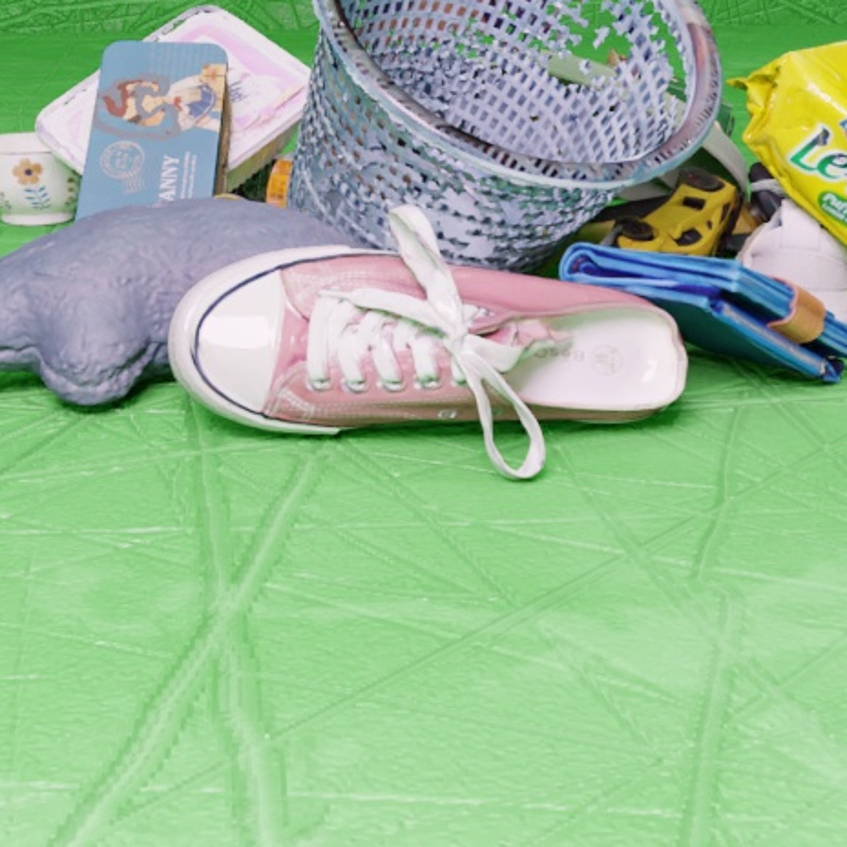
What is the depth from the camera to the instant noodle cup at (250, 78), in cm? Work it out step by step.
Edge pixels: (41, 111), (303, 111)
Real span parallel to the image plane ≈ 18.6 cm
Span in pixels = 303 − 41 = 262 px
Focal length ≈ 1680 px
Distance from the camera = focal length × real span ÷ span in pixels = 1680 × 18.6 ÷ 262 = 119.3 cm
